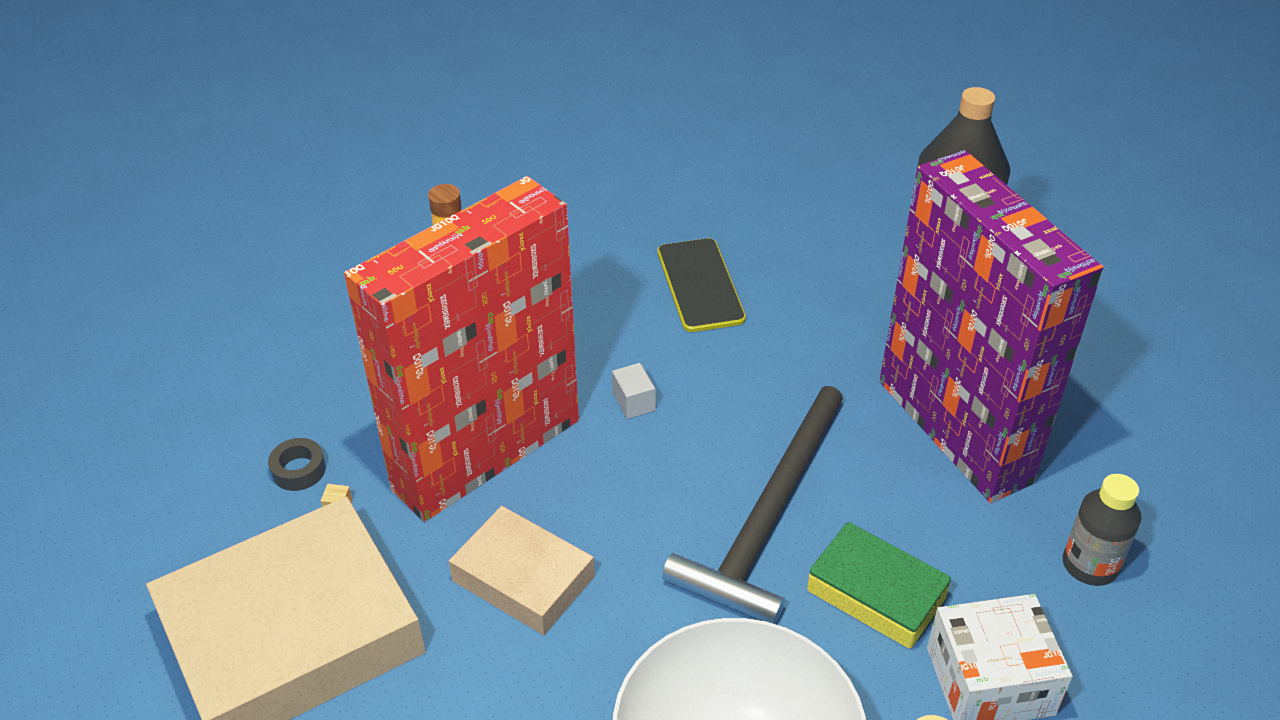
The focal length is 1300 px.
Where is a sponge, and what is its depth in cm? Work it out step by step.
Position in the image: (878, 584)
Opposite edges: (823, 551), (933, 614)
Size in the image = √((933 - 823)² + (614 - 551)²) = 127 px
Actual size ≈ 11.1 cm
Depth = focal length × actual size / size in the image = 1300 × 11.1 / 127 = 113.6 cm
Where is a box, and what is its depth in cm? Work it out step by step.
Position in the image: (287, 618)
Opposite edges: (180, 667), (392, 575)
Size in the image = √((392 - 180)² + (667 - 575)²) = 231 px
Actual size ≈ 18.7 cm
Depth = focal length × actual size / size in the image = 1300 × 18.7 / 231 = 105.2 cm
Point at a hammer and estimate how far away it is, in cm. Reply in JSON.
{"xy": [758, 526], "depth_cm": 121.6}
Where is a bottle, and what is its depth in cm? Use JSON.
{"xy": [1103, 531], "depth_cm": 114.6}
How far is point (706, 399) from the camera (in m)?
1.367
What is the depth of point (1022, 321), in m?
1.121
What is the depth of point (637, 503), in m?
1.269
